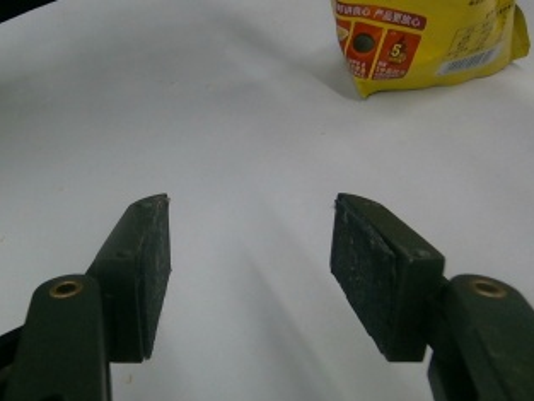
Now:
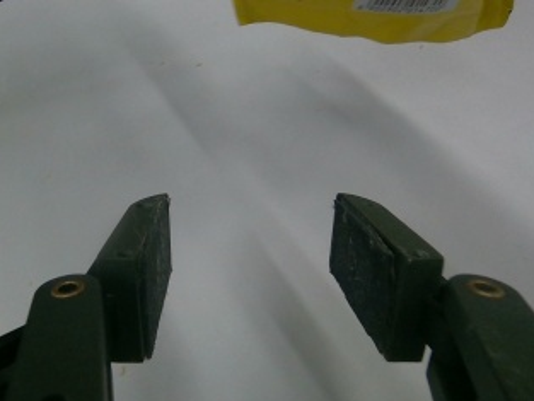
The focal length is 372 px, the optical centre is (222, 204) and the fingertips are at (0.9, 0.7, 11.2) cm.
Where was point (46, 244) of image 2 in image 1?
[54, 250]
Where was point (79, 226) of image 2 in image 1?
[85, 232]
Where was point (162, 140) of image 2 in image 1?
[168, 150]
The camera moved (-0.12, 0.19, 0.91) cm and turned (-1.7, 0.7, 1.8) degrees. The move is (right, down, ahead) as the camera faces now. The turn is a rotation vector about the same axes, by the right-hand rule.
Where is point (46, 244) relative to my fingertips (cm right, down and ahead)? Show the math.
Match in image 1: (54, 250)
Lens distortion: small
Without the rotation = (54, 250) rotated by (1.7, -0.7, -1.8) degrees = (50, 244)
Disparity in x = 50 - 46 = 4 px, too small to triangulate
Estimated depth ≈ 17.8 cm
Right of the camera = (x - centre x) · depth / focal length = (46 - 222) · 17.8 / 372 = -8.4 cm
Down from the camera = (y - centre y) · depth / focal length = (244 - 204) · 17.8 / 372 = 1.9 cm
From the fingertips = (right, down, depth) - fingertips = (-8.4, 1.9, 17.8) - (0.9, 0.7, 11.2) = (-9.3, 1.2, 6.6) cm
Would closing now pinch that exact spot? no
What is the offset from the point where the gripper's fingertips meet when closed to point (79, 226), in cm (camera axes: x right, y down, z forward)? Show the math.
Match in image 1: (85, 232)
Lens distortion: small
Without the rotation = (85, 232) rotated by (1.7, -0.7, -1.8) degrees = (81, 225)
Disparity in x = 81 - 79 = 2 px, too small to triangulate
Estimated depth ≈ 18.1 cm
Right of the camera = (x - centre x) · depth / focal length = (79 - 222) · 18.1 / 372 = -7.0 cm
Down from the camera = (y - centre y) · depth / focal length = (226 - 204) · 18.1 / 372 = 1.1 cm
From the fingertips = (right, down, depth) - fingertips = (-7.0, 1.1, 18.1) - (0.9, 0.7, 11.2) = (-7.9, 0.4, 6.9) cm
Would closing now pinch that exact spot? no
